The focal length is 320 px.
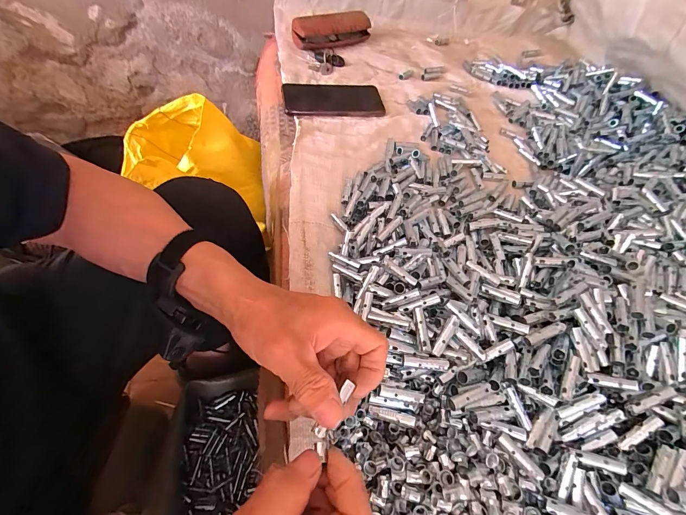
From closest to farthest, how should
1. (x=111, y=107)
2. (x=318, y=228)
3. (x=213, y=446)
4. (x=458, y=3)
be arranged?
(x=318, y=228)
(x=213, y=446)
(x=458, y=3)
(x=111, y=107)

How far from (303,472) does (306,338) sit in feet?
0.257

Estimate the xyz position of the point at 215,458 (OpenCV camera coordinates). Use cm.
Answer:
(-22.7, 35.8, 57.0)

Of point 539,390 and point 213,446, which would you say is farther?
point 213,446

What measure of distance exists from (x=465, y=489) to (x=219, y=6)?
0.846m

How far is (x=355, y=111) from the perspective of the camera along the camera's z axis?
0.524m

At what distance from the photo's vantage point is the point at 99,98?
0.755 m

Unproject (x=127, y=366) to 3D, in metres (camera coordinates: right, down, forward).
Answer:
(-0.263, 0.133, 0.390)

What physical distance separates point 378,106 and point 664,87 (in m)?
0.495

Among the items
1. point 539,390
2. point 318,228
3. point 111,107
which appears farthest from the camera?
point 111,107

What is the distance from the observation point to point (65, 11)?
0.607m

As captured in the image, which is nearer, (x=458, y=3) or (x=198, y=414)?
(x=198, y=414)

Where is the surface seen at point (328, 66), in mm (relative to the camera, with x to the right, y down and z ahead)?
(-28, -352, 589)

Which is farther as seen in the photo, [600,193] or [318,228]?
[600,193]

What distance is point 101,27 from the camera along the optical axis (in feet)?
2.093

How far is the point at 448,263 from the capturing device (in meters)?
0.369

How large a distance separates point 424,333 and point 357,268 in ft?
0.329

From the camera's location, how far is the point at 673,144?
0.494 metres

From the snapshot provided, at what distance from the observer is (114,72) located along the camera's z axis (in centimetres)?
71.0

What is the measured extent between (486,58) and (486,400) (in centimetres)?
71.8

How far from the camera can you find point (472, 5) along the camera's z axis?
2.347 ft

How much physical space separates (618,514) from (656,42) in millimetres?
676

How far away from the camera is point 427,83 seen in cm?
60.8
